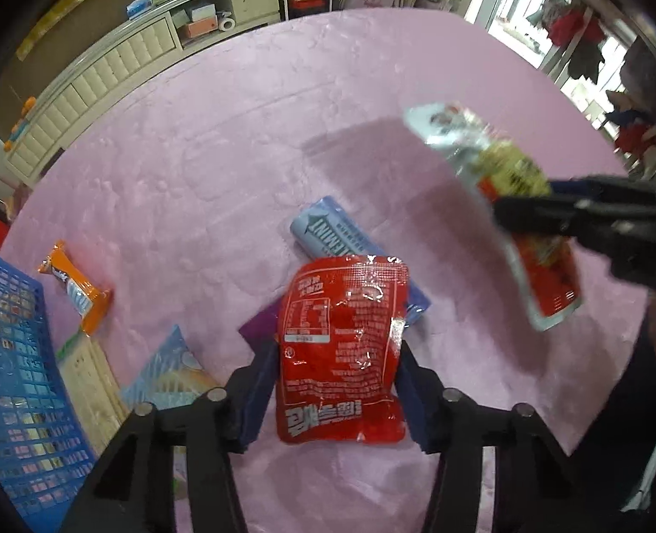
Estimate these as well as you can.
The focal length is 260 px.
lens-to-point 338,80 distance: 19.5 cm
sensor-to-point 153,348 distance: 12.8 cm
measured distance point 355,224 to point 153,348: 14.2 cm
